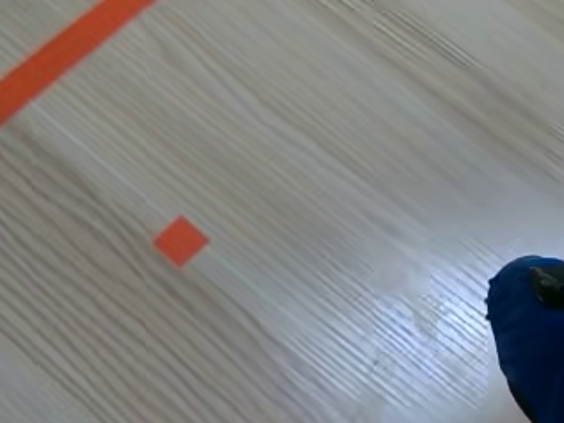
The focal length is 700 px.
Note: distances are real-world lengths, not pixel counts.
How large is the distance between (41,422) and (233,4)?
24.1cm

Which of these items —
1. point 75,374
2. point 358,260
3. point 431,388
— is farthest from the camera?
point 358,260

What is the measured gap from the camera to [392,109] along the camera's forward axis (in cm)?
37.9

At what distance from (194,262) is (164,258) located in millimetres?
14

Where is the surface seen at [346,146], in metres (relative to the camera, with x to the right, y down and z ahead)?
(0.033, -0.033, 0.366)

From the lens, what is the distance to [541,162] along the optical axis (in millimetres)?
379

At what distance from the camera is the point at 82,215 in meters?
0.330

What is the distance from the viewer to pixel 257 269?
13.07 inches

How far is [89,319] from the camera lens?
311 millimetres

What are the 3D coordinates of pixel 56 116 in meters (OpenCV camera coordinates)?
(-0.113, -0.047, 0.350)

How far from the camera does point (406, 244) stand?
1.143ft

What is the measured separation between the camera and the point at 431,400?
31.8 centimetres

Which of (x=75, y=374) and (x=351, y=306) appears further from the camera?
(x=351, y=306)

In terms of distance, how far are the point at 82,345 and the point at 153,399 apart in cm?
4.0

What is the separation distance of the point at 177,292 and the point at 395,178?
127 mm

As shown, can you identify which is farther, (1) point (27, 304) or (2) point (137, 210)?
(2) point (137, 210)

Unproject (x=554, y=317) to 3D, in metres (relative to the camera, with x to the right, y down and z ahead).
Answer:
(0.037, 0.015, 0.096)

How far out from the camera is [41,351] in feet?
0.991

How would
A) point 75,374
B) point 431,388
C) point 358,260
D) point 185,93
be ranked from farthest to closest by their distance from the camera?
point 185,93 > point 358,260 > point 431,388 > point 75,374

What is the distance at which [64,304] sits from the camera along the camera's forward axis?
12.28 inches

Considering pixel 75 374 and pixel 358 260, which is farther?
pixel 358 260

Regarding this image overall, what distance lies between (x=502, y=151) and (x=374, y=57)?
0.087m

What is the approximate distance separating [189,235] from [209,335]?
0.163 feet
